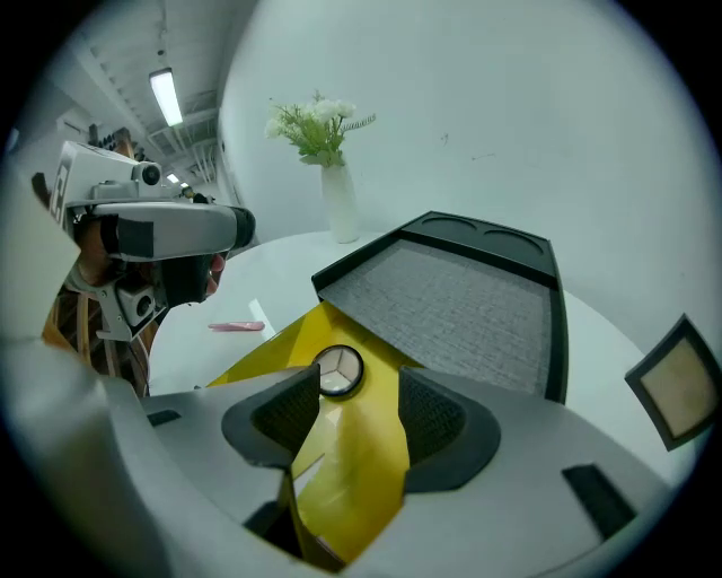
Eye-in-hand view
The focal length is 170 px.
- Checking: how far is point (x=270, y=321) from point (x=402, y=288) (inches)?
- As the crow flies, point (x=270, y=321) to point (x=402, y=288) is 7.7 inches.
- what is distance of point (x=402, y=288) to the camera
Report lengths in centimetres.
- Point (x=402, y=288) is at a depth of 15.5 centimetres.
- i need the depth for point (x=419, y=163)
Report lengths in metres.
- Point (x=419, y=163) has a depth from the camera of 0.307 metres.
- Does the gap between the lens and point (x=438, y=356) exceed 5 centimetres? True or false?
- true
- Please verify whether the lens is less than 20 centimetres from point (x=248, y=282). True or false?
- false
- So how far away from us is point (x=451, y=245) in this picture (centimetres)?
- In this image, the depth of point (x=451, y=245) is roughly 18.9 centimetres.
